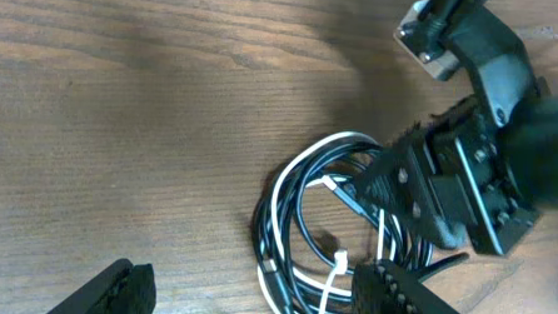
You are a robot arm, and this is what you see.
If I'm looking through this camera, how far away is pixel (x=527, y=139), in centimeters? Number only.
19.0
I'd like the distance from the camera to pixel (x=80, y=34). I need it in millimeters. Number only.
270
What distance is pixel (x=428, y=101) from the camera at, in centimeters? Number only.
37.4
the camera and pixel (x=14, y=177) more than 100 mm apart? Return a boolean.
true
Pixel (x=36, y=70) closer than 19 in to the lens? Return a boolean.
true
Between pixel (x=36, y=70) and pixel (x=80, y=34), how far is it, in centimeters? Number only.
3.9
